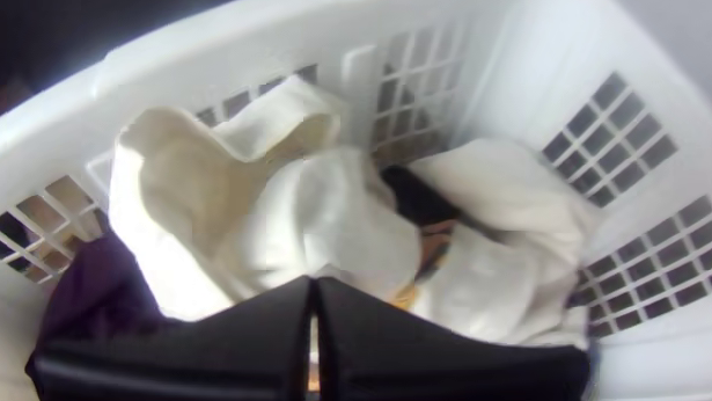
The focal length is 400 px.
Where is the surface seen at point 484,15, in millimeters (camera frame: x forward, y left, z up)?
(259, -97, 132)

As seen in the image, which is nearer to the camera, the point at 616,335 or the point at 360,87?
the point at 360,87

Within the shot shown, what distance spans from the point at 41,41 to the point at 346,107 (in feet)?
2.352

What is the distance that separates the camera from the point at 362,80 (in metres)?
0.244

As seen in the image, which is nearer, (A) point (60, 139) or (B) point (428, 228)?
(A) point (60, 139)

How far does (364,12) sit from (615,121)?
0.222m

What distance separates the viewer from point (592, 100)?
0.280 m

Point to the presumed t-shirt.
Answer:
(318, 223)

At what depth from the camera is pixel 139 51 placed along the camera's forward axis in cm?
15.1

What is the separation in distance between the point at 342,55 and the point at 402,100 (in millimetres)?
82

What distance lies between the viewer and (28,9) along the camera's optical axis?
48.1 centimetres

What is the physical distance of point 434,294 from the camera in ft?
0.747

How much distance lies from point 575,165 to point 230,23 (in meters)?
0.307

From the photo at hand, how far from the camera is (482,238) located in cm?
27.9

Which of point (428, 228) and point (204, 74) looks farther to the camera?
point (428, 228)

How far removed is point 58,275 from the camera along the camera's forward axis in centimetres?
20.4

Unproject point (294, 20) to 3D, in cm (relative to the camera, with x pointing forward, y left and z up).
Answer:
(17.8, 2.8, 8.7)

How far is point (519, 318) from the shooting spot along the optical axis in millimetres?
238
